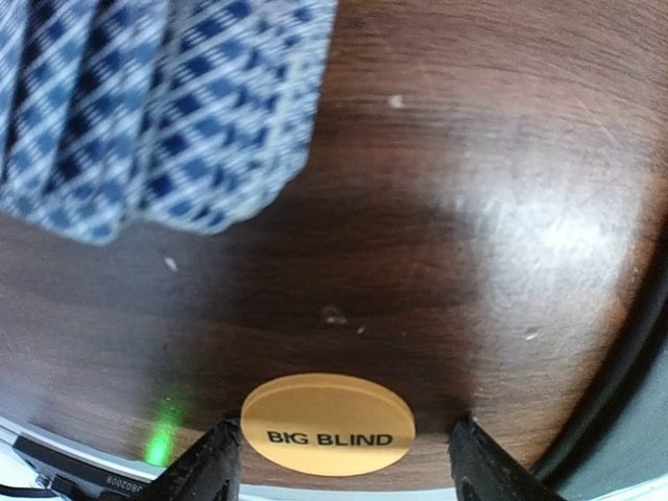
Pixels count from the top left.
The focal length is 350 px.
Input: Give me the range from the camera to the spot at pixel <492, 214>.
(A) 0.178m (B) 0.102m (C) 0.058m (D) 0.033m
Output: (C)
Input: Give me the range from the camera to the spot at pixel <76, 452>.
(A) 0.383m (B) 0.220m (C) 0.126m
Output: (C)
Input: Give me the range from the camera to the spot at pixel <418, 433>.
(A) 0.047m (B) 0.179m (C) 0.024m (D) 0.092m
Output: (D)
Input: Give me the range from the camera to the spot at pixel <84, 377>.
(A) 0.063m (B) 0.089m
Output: (B)
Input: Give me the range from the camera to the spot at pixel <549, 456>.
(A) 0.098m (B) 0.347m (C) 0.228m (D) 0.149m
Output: (A)
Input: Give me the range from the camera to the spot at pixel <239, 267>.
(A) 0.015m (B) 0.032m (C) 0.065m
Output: (C)
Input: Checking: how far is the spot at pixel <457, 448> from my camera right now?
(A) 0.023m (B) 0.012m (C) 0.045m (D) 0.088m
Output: (D)
